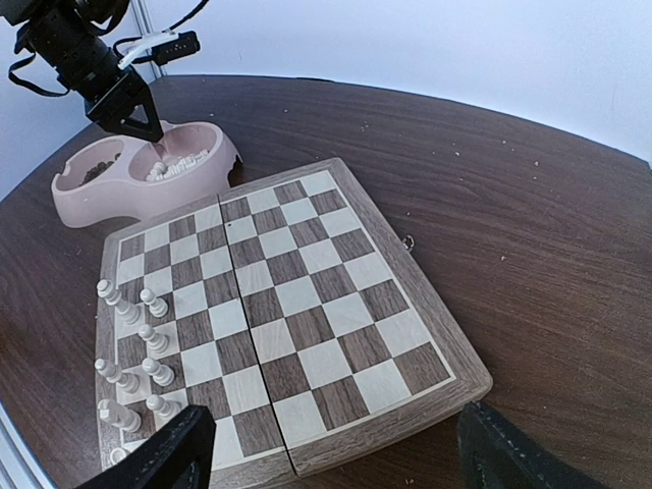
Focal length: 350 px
**how much further does the gripper need to advance to be level with the chessboard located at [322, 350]
Round it. Answer in a sentence.**
To be level with the chessboard, the gripper must still advance 12 centimetres.

